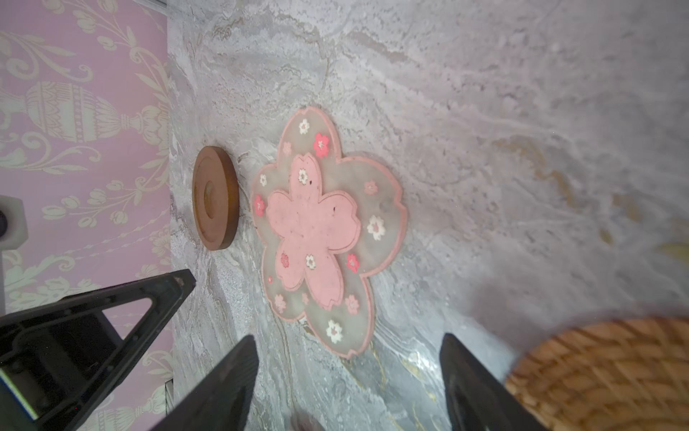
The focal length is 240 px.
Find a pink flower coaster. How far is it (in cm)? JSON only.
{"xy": [328, 211], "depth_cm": 15.6}
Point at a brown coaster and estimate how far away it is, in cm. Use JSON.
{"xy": [216, 187], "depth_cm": 26.6}
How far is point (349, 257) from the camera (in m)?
0.147
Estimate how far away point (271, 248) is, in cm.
20.7
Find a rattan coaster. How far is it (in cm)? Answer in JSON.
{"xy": [606, 376], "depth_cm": 7.3}
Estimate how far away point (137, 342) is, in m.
0.143
